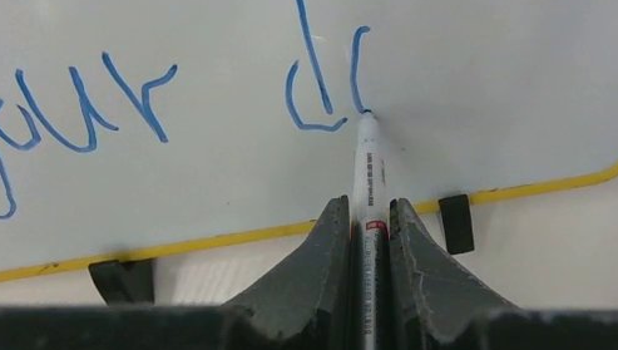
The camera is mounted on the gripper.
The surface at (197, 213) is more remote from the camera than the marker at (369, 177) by 100 mm.
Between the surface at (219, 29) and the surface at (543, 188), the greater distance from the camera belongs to the surface at (543, 188).
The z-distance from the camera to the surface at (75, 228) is 263 mm.
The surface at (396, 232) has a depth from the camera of 115 mm.
